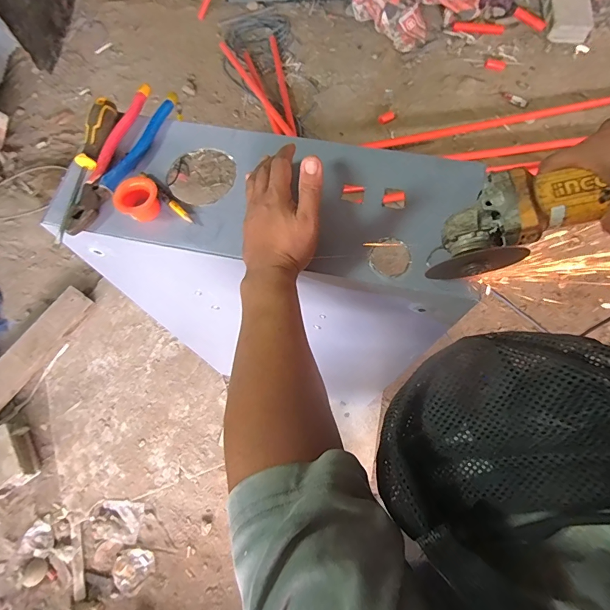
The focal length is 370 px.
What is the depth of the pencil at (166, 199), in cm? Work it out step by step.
Edges: (142, 172), (193, 223)
Physical size parallel to the image plane ≈ 9.3 cm
Apparent size = √((193 − 142)² + (223 − 172)²) = 72 px
Distance from the camera = focal length × physical size / apparent size = 370 × 9.3 / 72 = 47.8 cm
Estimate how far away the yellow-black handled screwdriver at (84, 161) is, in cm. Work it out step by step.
Edges: (116, 106), (55, 244)
Physical size parallel to the image plane ≈ 19.9 cm
Apparent size = √((116 − 55)² + (244 − 106)²) = 151 px
Distance from the camera = focal length × physical size / apparent size = 370 × 19.9 / 151 = 48.8 cm
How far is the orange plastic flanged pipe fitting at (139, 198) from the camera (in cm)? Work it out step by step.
Edges: (111, 198), (159, 198)
Physical size parallel to the image plane ≈ 6.0 cm
Apparent size = 159 − 111 = 48 px
Distance from the camera = focal length × physical size / apparent size = 370 × 6.0 / 48 = 46.2 cm
